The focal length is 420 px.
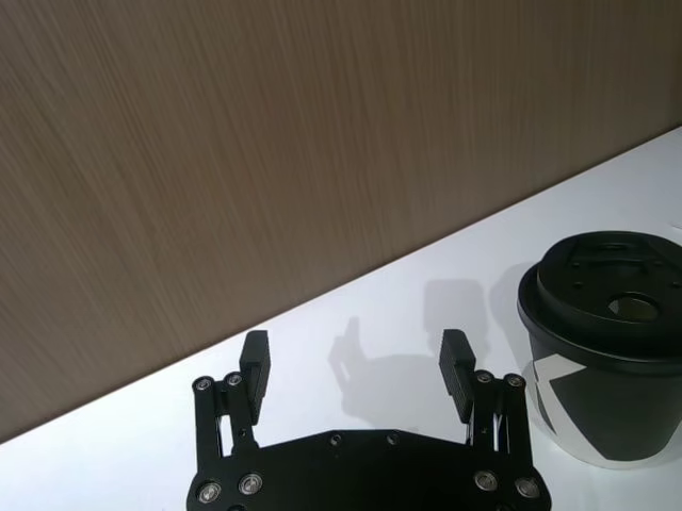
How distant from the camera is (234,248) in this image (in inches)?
14.49

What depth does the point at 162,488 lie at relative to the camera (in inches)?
10.72

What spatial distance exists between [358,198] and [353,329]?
12.7 centimetres

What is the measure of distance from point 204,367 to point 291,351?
3.09 inches

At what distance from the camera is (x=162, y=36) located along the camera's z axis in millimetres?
284

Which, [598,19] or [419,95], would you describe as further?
[598,19]

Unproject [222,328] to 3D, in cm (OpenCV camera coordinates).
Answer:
(-11.0, 6.7, 39.3)

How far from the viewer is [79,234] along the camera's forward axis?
1.007 feet

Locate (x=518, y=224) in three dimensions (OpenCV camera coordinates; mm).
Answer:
(197, -37, 461)

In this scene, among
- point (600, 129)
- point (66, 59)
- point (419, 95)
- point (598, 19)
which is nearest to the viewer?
point (66, 59)

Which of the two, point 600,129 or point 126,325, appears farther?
point 600,129

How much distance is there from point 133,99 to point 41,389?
243mm

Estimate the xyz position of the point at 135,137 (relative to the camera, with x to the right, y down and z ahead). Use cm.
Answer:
(-14.7, -8.6, 30.0)

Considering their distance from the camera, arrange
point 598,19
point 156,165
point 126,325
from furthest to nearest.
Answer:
point 598,19 > point 126,325 > point 156,165

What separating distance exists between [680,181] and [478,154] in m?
0.229

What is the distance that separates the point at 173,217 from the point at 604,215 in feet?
1.401

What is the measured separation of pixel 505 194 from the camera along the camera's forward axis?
19.63 inches

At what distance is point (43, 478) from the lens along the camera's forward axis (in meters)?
0.296

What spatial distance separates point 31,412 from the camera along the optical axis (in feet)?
1.113

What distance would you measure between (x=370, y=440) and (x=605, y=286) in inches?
6.16

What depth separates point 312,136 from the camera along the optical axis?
362mm

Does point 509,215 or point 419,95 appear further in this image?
point 509,215

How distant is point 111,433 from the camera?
12.62 inches
